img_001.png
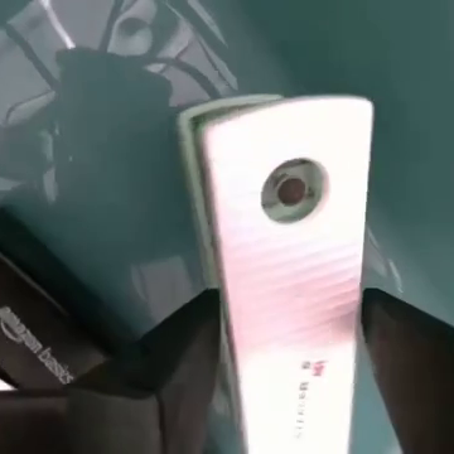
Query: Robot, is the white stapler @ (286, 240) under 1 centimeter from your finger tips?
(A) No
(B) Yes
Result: A
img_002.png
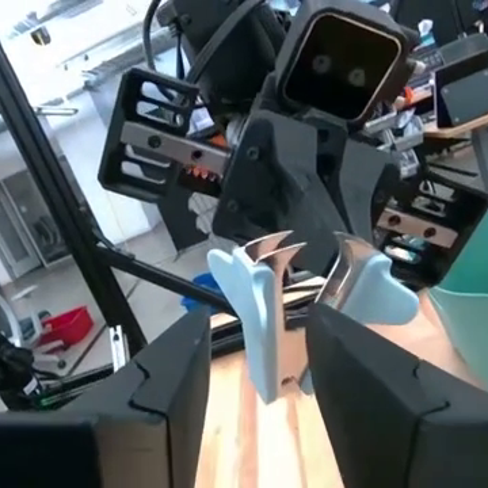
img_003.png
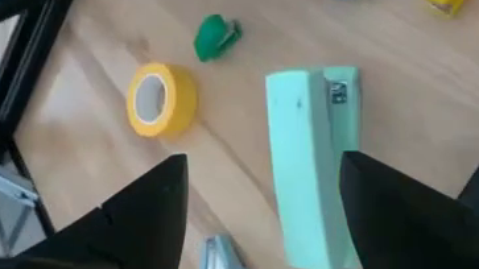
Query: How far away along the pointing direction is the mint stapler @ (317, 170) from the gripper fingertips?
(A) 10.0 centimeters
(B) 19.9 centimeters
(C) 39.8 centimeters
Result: A
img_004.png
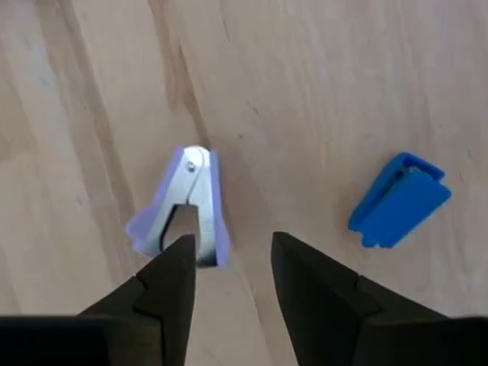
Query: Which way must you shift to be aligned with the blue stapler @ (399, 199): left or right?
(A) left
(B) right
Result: B
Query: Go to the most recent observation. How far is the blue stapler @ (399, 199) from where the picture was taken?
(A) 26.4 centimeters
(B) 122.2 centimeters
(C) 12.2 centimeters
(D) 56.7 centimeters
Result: C
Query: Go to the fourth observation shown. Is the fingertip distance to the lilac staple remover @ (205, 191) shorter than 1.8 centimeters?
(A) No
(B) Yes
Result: A
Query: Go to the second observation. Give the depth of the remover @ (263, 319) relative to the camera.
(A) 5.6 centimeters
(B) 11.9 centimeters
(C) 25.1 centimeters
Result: B
